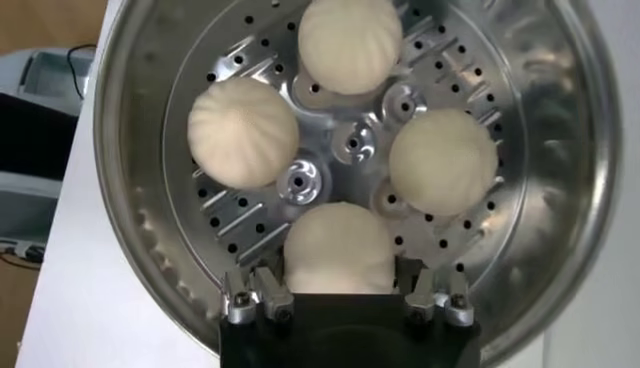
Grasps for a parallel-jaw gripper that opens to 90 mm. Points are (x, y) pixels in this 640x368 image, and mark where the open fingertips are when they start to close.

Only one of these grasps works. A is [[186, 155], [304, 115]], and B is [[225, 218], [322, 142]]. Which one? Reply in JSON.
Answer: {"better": "A", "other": "slips"}

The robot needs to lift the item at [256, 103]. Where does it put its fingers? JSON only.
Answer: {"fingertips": [[191, 169], [295, 101]]}

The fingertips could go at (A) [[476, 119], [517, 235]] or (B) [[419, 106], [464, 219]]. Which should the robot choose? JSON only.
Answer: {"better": "B", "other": "slips"}

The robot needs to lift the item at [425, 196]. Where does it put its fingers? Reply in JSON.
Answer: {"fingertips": [[417, 106], [460, 221]]}

